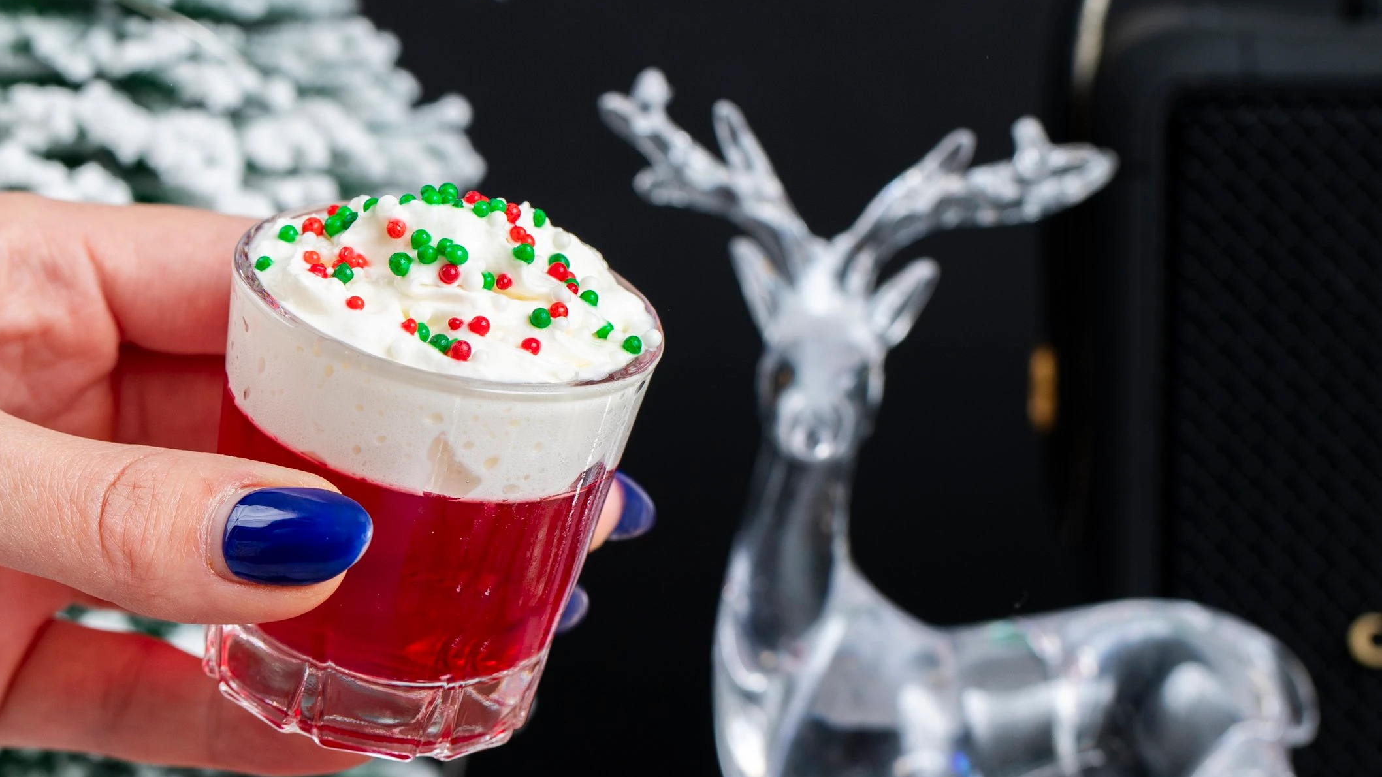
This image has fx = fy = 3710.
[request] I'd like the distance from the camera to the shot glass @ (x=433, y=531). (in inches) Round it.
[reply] 19 in
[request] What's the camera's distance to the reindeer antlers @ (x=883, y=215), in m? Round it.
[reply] 0.67 m
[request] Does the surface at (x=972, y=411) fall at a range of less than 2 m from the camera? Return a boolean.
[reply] True
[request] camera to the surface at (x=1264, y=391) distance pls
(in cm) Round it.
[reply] 68 cm
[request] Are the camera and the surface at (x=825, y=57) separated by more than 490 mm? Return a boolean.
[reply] True
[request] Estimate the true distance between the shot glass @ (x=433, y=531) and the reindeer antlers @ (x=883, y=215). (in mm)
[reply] 216 mm
